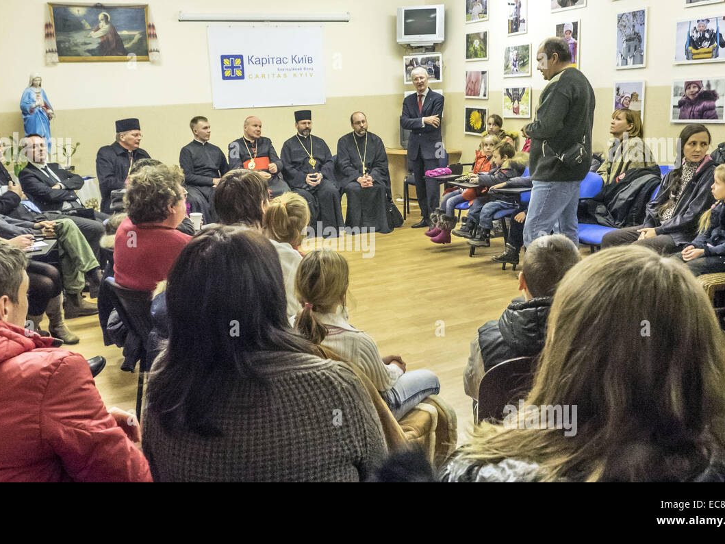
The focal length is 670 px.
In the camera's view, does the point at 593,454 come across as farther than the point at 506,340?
No

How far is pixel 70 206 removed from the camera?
561 cm

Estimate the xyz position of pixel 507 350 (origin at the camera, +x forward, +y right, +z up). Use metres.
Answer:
(2.28, 0.49, -0.26)

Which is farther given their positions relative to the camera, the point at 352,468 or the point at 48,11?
the point at 48,11

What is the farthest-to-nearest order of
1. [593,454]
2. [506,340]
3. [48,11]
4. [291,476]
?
[48,11], [506,340], [291,476], [593,454]

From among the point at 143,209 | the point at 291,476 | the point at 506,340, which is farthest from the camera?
the point at 143,209

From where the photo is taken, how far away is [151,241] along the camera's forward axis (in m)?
2.95

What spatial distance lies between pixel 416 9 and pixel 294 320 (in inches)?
321

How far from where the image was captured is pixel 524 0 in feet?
26.4

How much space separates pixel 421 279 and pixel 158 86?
16.6 feet

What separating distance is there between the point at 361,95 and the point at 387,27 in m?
1.05

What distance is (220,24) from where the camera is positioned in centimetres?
882

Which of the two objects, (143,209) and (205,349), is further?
(143,209)

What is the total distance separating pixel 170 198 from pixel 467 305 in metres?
2.47

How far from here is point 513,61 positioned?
331 inches

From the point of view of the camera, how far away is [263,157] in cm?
748

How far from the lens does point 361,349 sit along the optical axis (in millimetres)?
2171

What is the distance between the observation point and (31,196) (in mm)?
5451

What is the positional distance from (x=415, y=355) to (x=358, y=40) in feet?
22.8

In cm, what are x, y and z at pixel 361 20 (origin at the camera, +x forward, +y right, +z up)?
(962, -1, 359)

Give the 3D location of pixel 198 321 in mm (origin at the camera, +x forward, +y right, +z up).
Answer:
(1338, -329, -100)

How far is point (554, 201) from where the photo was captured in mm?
4511

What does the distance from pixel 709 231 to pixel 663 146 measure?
9.09 ft
